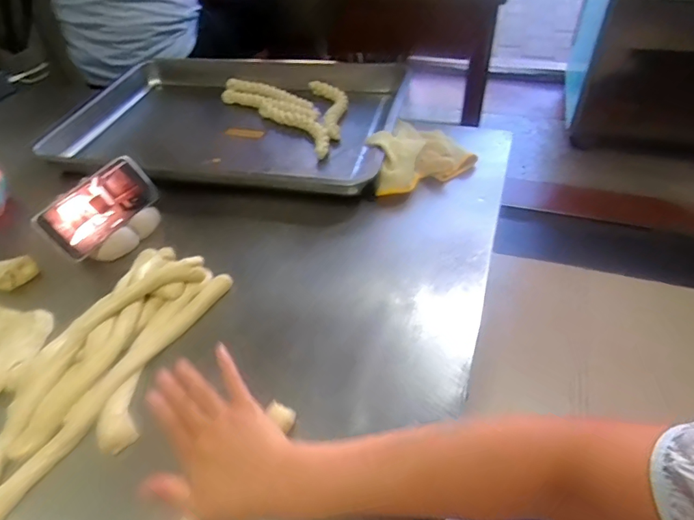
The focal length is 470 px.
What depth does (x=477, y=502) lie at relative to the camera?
34.1cm

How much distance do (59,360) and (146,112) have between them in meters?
0.939

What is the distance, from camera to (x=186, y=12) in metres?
1.268

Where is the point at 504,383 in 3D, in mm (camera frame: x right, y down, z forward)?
(518, 408, 1561)

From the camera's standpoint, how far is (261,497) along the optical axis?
1.194 feet

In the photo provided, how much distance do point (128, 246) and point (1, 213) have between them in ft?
0.844

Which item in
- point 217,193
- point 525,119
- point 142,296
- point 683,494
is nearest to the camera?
point 683,494

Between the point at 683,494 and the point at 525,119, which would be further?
the point at 525,119

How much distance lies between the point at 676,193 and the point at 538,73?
36.85 inches

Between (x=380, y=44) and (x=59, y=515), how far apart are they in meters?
1.281

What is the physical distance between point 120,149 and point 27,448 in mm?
1064

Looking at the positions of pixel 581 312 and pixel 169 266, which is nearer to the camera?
pixel 169 266

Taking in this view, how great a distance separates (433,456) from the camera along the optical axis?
0.350 metres

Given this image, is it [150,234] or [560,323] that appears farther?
[560,323]

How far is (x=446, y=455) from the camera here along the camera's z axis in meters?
0.347

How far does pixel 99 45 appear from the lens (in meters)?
1.204

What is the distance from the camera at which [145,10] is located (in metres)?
1.176

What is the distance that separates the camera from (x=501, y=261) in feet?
4.683

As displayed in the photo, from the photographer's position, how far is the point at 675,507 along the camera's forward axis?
272 mm

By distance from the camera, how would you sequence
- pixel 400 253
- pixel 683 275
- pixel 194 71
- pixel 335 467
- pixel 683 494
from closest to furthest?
pixel 683 494
pixel 335 467
pixel 400 253
pixel 194 71
pixel 683 275

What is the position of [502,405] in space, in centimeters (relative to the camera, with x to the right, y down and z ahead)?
(50.9, 47.8, 155.1)

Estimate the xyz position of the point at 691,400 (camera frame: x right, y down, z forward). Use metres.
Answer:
(1.061, 0.434, 1.471)

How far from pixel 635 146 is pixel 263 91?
4.443 feet
